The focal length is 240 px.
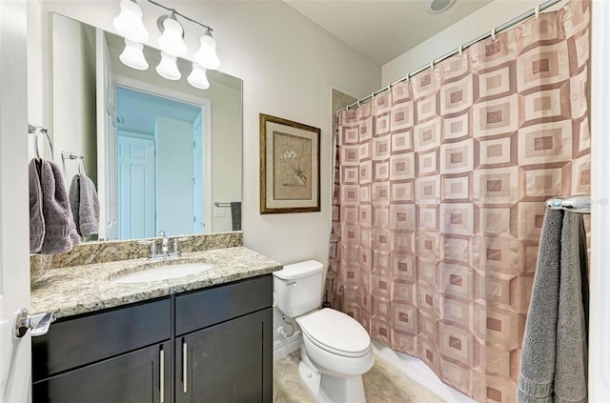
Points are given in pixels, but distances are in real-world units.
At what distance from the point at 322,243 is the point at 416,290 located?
0.79m

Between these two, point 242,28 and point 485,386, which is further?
point 242,28

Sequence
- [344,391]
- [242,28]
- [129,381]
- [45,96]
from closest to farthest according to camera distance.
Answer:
[129,381] → [45,96] → [344,391] → [242,28]

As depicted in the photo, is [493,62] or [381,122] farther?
[381,122]

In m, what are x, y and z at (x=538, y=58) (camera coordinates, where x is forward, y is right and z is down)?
(1.02, 1.01, -0.62)

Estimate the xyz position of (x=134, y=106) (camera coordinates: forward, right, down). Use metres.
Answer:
(1.27, -0.91, -0.51)

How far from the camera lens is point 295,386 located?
153cm

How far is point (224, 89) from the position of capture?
1536 millimetres

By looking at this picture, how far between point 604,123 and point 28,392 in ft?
4.26

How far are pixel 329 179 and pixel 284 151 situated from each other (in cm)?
52

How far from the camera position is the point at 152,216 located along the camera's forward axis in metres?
1.32

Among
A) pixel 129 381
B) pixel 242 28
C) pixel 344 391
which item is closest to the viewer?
pixel 129 381

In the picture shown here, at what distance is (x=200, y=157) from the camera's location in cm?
151

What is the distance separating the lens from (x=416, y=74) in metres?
1.49

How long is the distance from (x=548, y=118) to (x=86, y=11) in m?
2.15

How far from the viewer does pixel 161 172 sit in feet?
4.59

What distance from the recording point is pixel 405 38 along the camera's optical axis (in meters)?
2.03

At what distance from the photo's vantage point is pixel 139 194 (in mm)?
1299

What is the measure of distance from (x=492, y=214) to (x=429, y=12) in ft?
5.17

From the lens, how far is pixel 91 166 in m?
1.15

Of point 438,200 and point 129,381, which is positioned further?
point 438,200

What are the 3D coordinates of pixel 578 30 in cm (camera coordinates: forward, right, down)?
(93, 107, -67)

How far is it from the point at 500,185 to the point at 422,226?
46 cm
